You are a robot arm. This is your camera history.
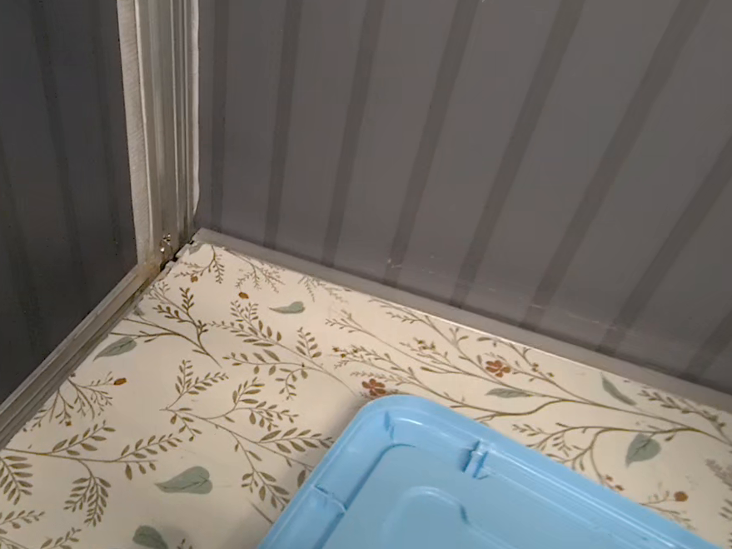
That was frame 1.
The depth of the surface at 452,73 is forty-three centimetres.
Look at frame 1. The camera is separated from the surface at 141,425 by thirty-two centimetres.
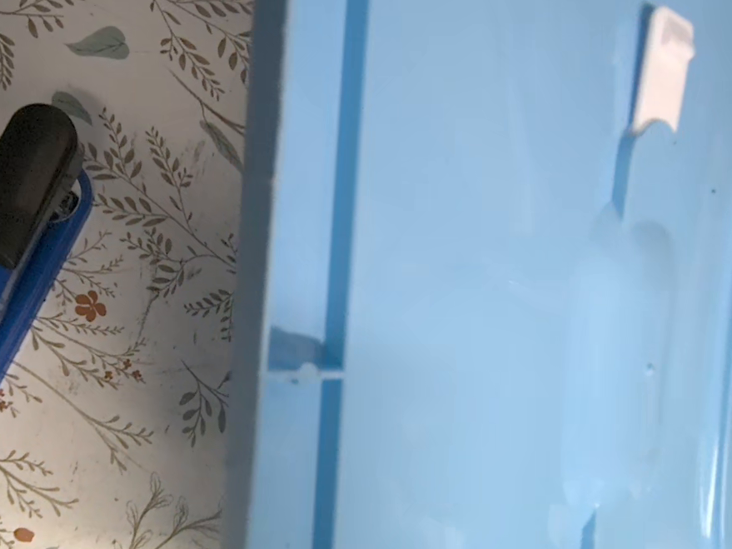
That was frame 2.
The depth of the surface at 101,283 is twenty-six centimetres.
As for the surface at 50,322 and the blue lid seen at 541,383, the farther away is the surface at 50,322.
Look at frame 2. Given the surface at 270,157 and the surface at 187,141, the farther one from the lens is the surface at 187,141.
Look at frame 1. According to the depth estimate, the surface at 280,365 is thirty-eight centimetres from the camera.
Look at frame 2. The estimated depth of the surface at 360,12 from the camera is ten centimetres.
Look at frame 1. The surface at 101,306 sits forty-five centimetres from the camera.
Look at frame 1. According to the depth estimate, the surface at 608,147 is forty-three centimetres from the camera.
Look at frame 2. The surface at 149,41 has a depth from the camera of thirty-one centimetres.
